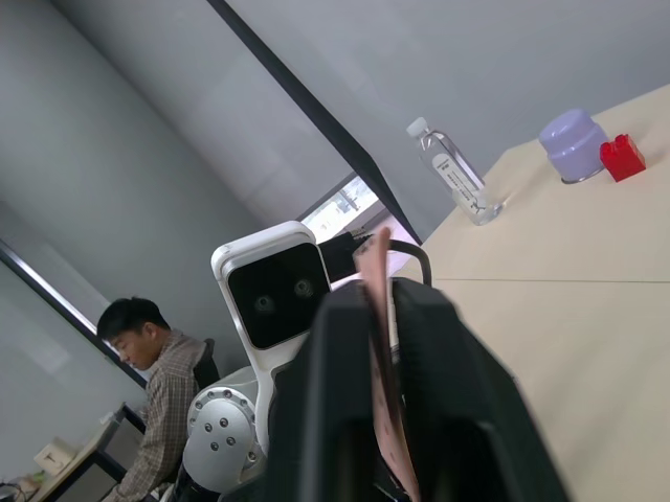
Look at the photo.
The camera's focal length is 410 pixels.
Input: How far back from the lens is the surface at 424,126 (centimeters)? Just the number.
Output: 62.9
Input: What is the distance between the camera and the surface at 139,484 (centimeters)? Just the number.
Output: 126.8
Input: How far does the surface at 610,289 lie from the point of view of this shot (centimeters)? Just the number.
Output: 35.0
Input: What distance separates the surface at 382,268 from the surface at 139,484 (centimeters)? Just the number.
Output: 151.3
Input: In terms of distance from the camera, by what margin does the surface at 555,191 exceed the surface at 382,268 (centimeters)? Just the number.
Output: 46.7
Input: is the surface at 587,163 more distant from the lens than the surface at 485,234
Reply YES or NO.
Output: NO
Input: What is the distance between the surface at 485,234 and the surface at 424,126, measured point to point (centimeters)? Just the number.
Output: 18.9
Input: what is distance between the surface at 610,289 and the surface at 587,163
In centimeters, please. Just the number.
Output: 23.4
